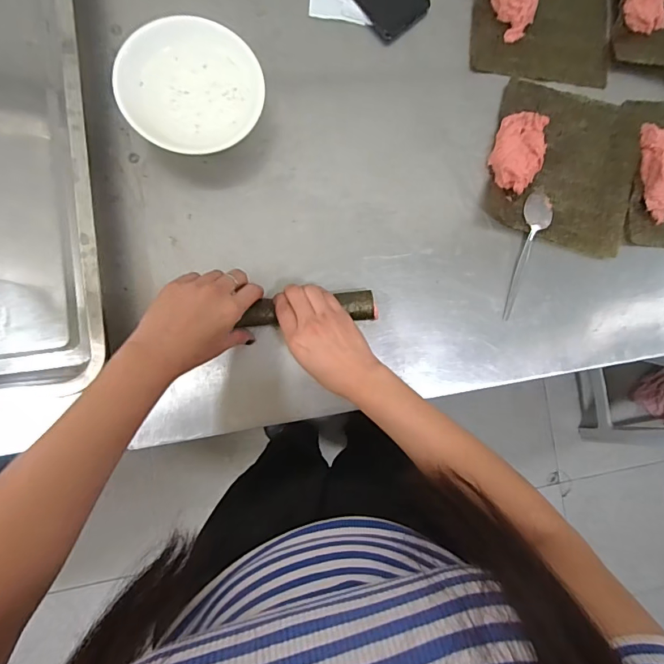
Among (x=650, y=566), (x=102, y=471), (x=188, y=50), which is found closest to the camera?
(x=102, y=471)

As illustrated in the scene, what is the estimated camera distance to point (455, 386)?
0.510m

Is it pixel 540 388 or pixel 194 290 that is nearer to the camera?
pixel 194 290

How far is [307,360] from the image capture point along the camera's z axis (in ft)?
1.429

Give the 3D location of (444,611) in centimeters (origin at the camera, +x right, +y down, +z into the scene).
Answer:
(4.8, 11.5, 17.5)

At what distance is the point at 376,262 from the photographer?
0.507 metres

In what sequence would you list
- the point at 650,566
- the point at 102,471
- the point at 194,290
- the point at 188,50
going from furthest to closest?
1. the point at 650,566
2. the point at 188,50
3. the point at 194,290
4. the point at 102,471

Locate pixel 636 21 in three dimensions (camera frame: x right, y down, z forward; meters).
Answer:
(0.401, -0.408, 0.517)

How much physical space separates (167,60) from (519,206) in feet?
1.400

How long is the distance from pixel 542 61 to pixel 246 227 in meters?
0.428

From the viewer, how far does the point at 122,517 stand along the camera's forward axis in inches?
48.04

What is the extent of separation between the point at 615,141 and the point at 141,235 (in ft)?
1.942

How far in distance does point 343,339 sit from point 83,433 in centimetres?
22.4

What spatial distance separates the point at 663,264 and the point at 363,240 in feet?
1.285

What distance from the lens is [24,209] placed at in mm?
504

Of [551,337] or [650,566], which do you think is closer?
[551,337]

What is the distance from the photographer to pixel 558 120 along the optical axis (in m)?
0.523

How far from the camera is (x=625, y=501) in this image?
120.5 cm

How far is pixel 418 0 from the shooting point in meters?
0.524

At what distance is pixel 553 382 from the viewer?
1.283m

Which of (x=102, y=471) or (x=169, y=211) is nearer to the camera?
(x=102, y=471)

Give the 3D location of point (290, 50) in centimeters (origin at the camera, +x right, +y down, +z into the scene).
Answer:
(-4.5, -33.3, 52.2)

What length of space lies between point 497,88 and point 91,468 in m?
0.586
